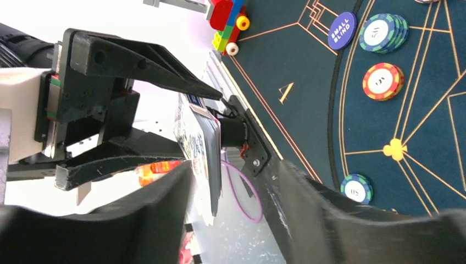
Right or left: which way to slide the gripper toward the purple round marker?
right
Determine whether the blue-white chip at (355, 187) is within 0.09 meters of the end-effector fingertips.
nope
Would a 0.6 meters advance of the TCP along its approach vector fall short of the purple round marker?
nope
